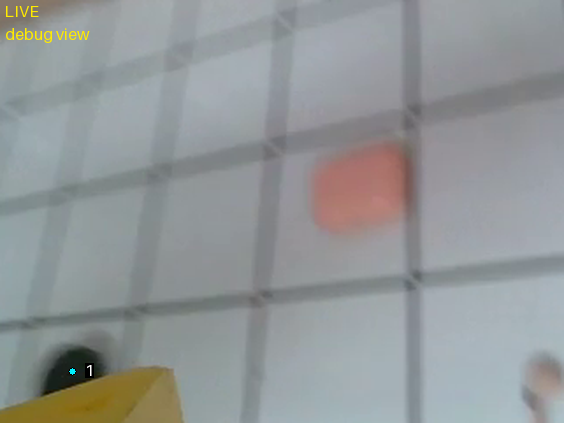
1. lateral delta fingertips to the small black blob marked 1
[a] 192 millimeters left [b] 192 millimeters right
[a]
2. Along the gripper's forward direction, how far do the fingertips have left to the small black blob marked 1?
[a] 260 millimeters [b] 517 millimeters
[a]
